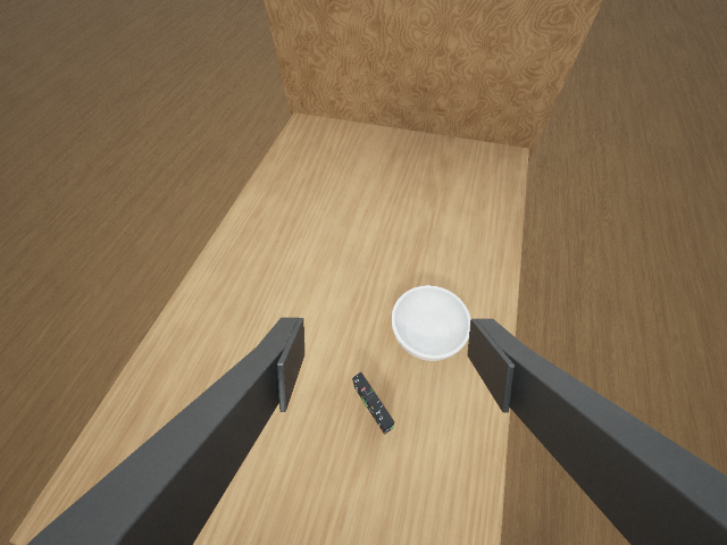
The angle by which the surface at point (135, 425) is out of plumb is 90°.
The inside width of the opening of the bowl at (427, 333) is 4.0 in.
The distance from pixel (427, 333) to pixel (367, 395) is 5.6 in.
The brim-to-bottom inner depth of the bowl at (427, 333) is 1.5 in.
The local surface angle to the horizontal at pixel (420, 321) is 0°.
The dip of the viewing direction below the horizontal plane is 58°.
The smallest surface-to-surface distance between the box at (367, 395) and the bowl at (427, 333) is 2.7 in.
